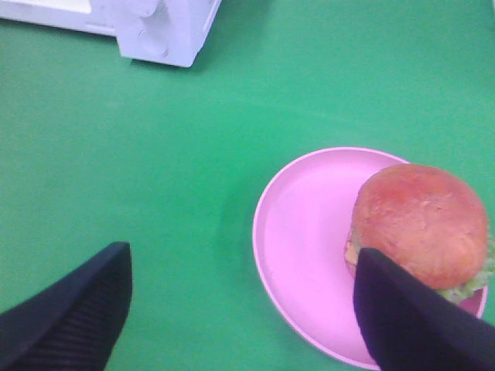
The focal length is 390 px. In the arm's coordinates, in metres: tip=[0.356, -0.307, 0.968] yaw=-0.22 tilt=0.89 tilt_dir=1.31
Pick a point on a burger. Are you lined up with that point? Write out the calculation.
Burger: pixel (421, 224)
Spot straight below the gripper: (227, 351)
Error right in the image ≈ 0.138 m
Error up in the image ≈ 0.075 m
Image right, in the arm's axes = (cos(yaw), sin(yaw)) = (cos(-0.22), sin(-0.22)) = (0.976, -0.218)
Image up, in the arm's axes = (-sin(yaw), cos(yaw)) = (0.218, 0.976)
Move = error right × image right + error up × image up = 0.138 × (0.976, -0.218) + 0.075 × (0.218, 0.976) = (0.151, 0.043) m
Goal = tip + move = (0.356, -0.307) + (0.151, 0.043) = (0.507, -0.264) m
Distance to move = √(0.151² + 0.043²) = 0.157 m
Lined up (within 0.02 m)? 0.157 ≥ 0.02, so no
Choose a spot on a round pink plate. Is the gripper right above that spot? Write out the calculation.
Round pink plate: pixel (309, 233)
Spot straight below the gripper: (227, 351)
Error right in the image ≈ 0.077 m
Error up in the image ≈ 0.102 m
Image right, in the arm's axes = (cos(yaw), sin(yaw)) = (cos(-0.22), sin(-0.22)) = (0.976, -0.218)
Image up, in the arm's axes = (-sin(yaw), cos(yaw)) = (0.218, 0.976)
Move = error right × image right + error up × image up = 0.077 × (0.976, -0.218) + 0.102 × (0.218, 0.976) = (0.097, 0.083) m
Goal = tip + move = (0.356, -0.307) + (0.097, 0.083) = (0.453, -0.224) m
Distance to move = √(0.097² + 0.083²) = 0.128 m
Lined up (within 0.02 m)? 0.128 ≥ 0.02, so no
